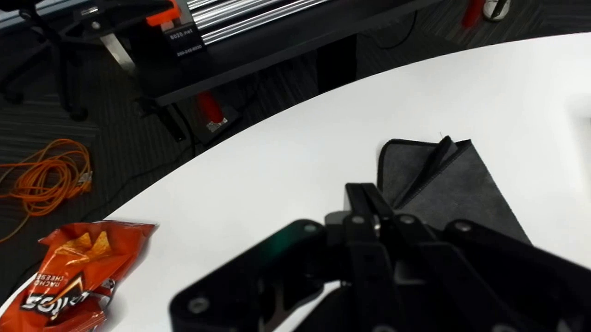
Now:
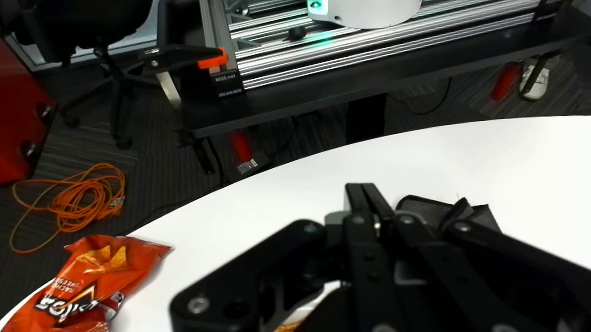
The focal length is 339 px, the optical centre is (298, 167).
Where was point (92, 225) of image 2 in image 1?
[63, 205]
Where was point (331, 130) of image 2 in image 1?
[298, 75]
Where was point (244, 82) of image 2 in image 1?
[202, 36]
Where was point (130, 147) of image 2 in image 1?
[87, 118]
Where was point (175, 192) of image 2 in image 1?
[146, 160]
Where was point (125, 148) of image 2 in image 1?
[81, 120]
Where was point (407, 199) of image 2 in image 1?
[390, 143]
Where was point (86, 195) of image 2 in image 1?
[50, 175]
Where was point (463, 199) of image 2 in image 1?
[447, 137]
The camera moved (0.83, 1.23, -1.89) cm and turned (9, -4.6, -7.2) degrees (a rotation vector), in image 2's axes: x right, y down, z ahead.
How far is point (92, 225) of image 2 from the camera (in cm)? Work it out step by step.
Same point in image 1: (63, 205)
Lens distortion: small
With the camera's turn undone = (63, 205) rotated by (-9, 4.6, 7.2) degrees = (90, 229)
Shift in y = 229 - 225 = 4 px, too small to triangulate
Estimated depth ≈ 134.1 cm
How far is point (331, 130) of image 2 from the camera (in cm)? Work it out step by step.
Same point in image 1: (298, 75)
Lens distortion: small
With the camera's turn undone = (298, 75) rotated by (-9, 4.6, 7.2) degrees = (333, 132)
Shift in x = 333 - 331 = 2 px, too small to triangulate
Estimated depth ≈ 151.7 cm
